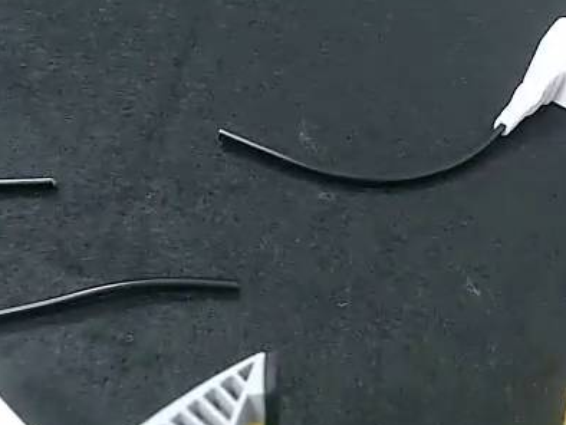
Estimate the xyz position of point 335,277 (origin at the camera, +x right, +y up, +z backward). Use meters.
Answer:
(0.018, -0.022, -0.216)

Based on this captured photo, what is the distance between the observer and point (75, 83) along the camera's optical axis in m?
0.256

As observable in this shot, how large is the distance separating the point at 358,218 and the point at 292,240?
2.6 centimetres

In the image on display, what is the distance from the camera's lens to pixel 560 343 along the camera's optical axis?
20.9 cm

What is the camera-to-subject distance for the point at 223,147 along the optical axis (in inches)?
9.66

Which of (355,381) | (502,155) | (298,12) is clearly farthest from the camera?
(298,12)

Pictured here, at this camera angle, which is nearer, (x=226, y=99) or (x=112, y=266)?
(x=112, y=266)

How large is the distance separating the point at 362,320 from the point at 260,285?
3.5cm

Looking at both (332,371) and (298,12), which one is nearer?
(332,371)

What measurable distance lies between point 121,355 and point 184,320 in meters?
0.021

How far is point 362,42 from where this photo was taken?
0.948 feet

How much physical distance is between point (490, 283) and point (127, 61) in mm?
164

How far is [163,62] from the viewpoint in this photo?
10.57 inches

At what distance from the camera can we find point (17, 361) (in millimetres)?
189

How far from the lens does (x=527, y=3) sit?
1.044 feet

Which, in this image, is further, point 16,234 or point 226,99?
point 226,99

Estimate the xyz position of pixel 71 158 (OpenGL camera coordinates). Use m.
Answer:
(-0.075, 0.019, -0.235)

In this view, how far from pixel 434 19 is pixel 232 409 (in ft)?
0.792

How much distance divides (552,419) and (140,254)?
14.0 centimetres

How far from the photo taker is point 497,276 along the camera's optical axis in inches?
8.77

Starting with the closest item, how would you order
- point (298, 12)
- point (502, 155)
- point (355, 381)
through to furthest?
point (355, 381)
point (502, 155)
point (298, 12)

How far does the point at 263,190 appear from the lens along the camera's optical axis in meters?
0.235

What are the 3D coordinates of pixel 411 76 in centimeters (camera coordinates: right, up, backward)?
(5.4, 5.7, -27.9)
